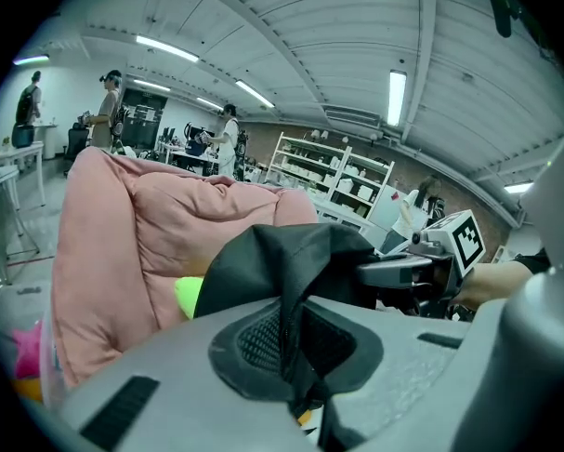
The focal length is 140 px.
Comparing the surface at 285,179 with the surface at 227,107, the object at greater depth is the surface at 285,179.
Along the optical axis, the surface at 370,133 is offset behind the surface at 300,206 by 7.0 feet.
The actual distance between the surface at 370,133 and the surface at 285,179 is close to 8.1 feet.
